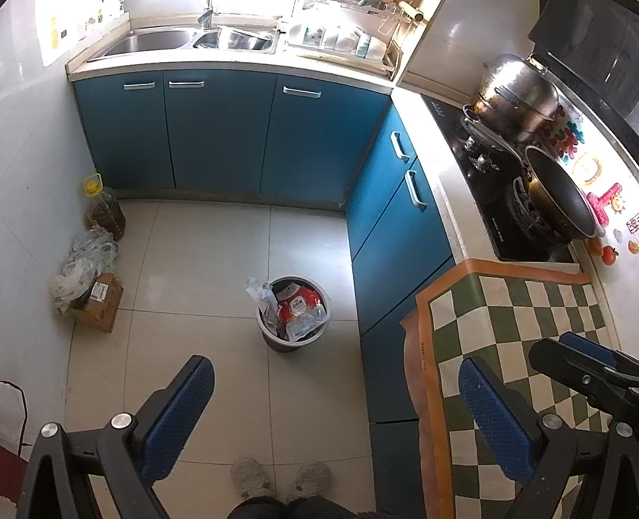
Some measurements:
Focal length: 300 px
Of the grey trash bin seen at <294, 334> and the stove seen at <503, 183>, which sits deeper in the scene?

grey trash bin

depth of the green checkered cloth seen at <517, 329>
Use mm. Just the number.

479

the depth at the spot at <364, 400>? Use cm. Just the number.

109.1

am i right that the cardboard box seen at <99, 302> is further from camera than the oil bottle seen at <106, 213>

No

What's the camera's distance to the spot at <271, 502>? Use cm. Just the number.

68.7

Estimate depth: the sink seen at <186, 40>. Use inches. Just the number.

35.0

